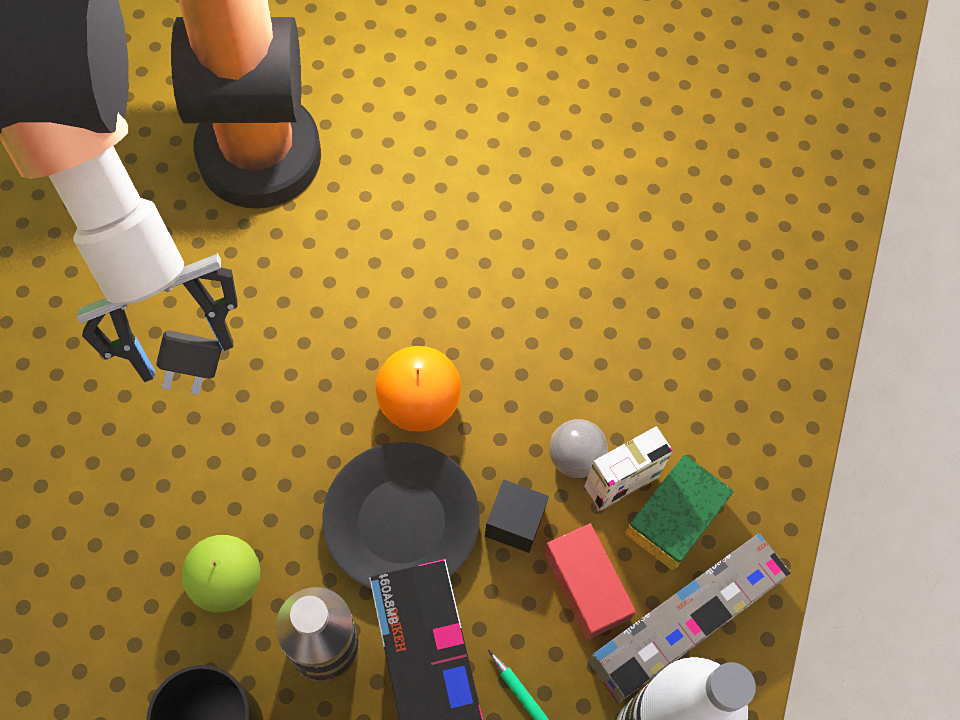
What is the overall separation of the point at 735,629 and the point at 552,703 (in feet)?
0.611

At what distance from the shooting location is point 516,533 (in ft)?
3.552

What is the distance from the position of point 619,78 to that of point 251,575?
2.296 feet

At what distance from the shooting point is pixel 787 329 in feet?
4.032

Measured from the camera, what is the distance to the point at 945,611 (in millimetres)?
1833

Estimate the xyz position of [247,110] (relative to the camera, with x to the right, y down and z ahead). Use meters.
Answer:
(-0.223, -0.240, 1.130)

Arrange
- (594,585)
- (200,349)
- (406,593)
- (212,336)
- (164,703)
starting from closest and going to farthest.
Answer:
(406,593) < (200,349) < (164,703) < (594,585) < (212,336)

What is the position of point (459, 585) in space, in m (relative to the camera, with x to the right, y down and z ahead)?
(-0.019, 0.213, 1.107)

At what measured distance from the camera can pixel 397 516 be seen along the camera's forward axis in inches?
44.42

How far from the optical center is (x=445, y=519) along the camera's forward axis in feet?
3.702

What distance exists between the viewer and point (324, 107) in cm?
132.2

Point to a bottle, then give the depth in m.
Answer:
[318,634], 0.959 m

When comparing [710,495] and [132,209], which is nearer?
[132,209]

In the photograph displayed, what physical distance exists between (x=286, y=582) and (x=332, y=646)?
0.146 metres

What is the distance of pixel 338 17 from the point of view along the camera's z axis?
1374mm

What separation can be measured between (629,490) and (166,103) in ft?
2.202

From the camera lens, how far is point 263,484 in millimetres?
1141

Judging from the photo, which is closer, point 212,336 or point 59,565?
point 59,565

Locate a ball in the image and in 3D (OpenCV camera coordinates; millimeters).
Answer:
[577, 447], at (92, 83, 1109)
